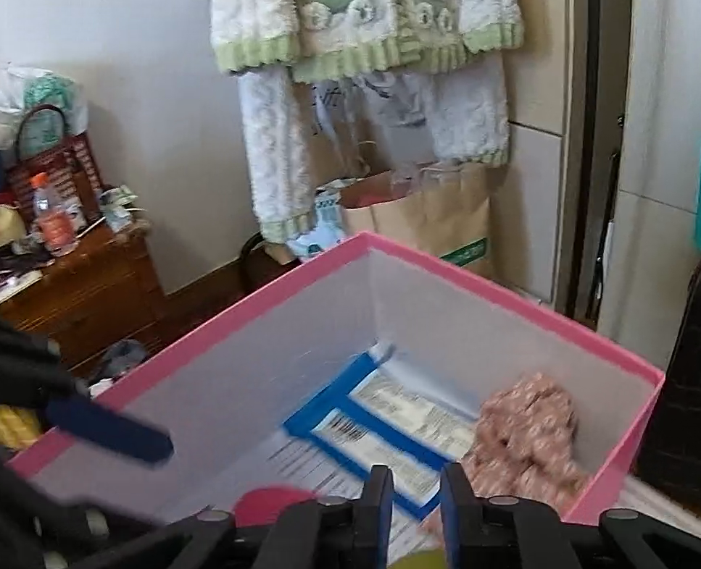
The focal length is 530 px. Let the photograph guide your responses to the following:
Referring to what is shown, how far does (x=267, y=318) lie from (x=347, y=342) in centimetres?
7.5

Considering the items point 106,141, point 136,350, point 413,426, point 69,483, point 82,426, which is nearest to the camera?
point 82,426

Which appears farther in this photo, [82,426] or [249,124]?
[249,124]

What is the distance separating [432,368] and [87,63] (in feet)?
4.050

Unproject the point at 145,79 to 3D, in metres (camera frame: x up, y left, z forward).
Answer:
(0.539, 0.534, 1.260)

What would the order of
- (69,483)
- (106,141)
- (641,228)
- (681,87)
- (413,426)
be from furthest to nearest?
1. (106,141)
2. (641,228)
3. (681,87)
4. (413,426)
5. (69,483)

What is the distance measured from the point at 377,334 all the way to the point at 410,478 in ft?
0.386

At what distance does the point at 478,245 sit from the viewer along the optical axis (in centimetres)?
116.2

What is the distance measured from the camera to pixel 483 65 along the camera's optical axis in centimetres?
103.9

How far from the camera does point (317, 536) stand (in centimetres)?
8.1

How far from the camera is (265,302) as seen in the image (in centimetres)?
30.8

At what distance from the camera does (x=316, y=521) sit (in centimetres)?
8.6

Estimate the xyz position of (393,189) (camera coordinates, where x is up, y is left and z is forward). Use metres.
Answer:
(0.207, -0.090, 1.163)

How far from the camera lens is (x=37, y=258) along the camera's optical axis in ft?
3.193

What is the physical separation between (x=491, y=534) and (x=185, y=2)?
1463 millimetres

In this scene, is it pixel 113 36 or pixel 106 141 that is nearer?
pixel 113 36

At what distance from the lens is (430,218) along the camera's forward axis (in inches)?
42.83

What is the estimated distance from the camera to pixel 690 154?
2.546ft

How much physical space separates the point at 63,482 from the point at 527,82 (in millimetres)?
1111

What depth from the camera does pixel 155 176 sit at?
138.5cm

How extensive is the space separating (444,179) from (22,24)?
1.066 meters

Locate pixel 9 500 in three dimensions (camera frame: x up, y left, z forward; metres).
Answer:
(-0.054, 0.095, 0.118)

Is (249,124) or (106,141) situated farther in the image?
(106,141)
